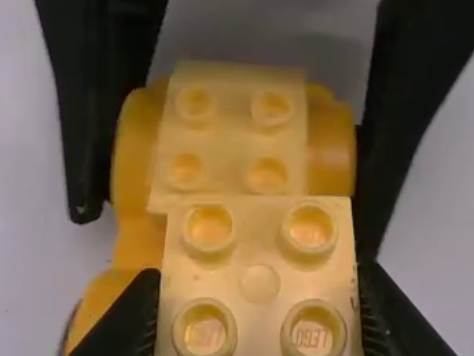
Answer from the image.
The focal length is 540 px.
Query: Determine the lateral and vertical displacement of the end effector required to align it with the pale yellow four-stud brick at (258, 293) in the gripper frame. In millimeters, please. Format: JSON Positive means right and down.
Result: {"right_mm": 0, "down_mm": -6}
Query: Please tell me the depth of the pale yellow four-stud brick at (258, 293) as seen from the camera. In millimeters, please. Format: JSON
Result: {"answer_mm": 87}
